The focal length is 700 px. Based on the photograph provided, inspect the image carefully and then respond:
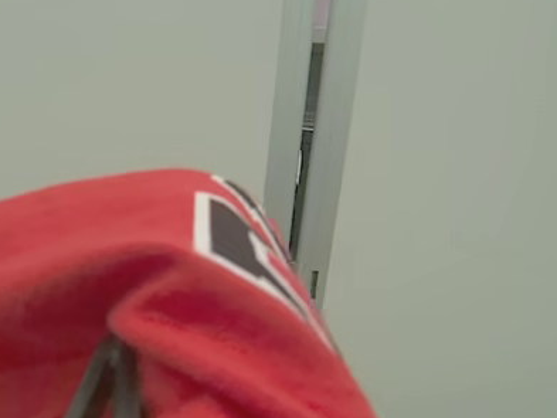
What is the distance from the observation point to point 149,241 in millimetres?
101

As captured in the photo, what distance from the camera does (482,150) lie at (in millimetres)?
808

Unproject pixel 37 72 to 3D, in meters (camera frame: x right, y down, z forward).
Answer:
(-0.253, -0.146, 0.725)

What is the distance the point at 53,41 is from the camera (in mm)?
723

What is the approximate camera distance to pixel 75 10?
2.375ft

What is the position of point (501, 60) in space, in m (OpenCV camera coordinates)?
(0.221, -0.149, 0.799)

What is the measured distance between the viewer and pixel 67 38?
725mm

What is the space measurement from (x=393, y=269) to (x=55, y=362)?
72.5cm

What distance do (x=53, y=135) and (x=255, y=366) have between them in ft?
2.271

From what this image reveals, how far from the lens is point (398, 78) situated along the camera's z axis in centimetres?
78.8

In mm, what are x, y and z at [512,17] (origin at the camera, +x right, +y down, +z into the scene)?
(229, -190, 796)

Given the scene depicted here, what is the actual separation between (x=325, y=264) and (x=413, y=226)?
0.101 meters

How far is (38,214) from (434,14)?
723 millimetres

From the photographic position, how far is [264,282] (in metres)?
0.101

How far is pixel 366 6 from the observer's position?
773mm

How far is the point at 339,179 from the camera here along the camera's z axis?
2.601 feet
